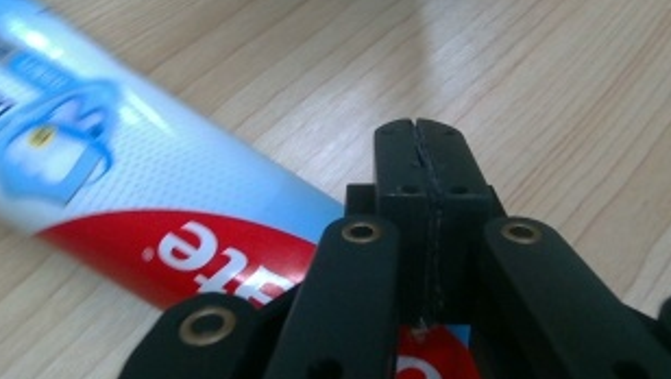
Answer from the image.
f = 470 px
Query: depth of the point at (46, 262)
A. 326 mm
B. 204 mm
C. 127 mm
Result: C
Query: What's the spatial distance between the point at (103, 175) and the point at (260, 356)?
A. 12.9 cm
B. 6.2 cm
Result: B
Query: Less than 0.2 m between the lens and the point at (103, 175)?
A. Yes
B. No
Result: A
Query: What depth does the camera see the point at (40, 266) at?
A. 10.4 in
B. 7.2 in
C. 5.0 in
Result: C
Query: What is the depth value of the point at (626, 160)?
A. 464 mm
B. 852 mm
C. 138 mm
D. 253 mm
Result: C
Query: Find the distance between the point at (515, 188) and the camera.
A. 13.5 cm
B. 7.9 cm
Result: A
